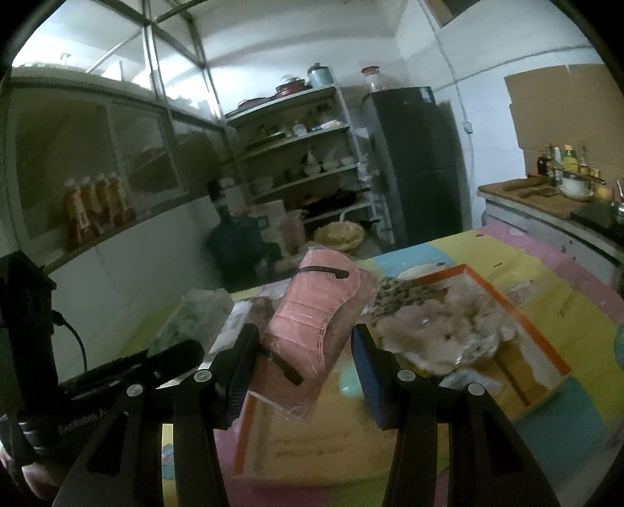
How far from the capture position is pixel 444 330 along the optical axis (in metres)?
0.163

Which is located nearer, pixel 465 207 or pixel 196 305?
pixel 196 305

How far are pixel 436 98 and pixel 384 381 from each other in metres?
2.476

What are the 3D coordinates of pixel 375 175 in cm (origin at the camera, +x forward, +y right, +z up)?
(208.9, 64.2, 85.8)

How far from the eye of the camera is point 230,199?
159.0 centimetres

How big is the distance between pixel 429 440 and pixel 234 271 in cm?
114.2

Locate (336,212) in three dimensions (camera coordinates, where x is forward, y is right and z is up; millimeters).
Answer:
(1976, 244, 450)

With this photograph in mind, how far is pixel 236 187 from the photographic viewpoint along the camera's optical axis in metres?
1.771

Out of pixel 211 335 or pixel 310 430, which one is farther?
pixel 310 430

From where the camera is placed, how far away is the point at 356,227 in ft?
4.259

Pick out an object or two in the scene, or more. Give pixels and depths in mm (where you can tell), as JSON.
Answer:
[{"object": "fluffy toy", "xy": [440, 332], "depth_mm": 164}, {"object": "pink mask packet", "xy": [316, 327], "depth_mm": 112}, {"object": "orange-edged box", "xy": [546, 343]}]

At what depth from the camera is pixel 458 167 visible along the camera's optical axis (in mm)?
1677

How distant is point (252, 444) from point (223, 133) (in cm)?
230.2

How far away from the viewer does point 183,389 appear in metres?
0.065

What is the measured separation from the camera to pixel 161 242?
0.750m

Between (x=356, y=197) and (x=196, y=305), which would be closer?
(x=196, y=305)

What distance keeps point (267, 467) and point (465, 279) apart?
33.6 centimetres

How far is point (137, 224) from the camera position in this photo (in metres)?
0.632
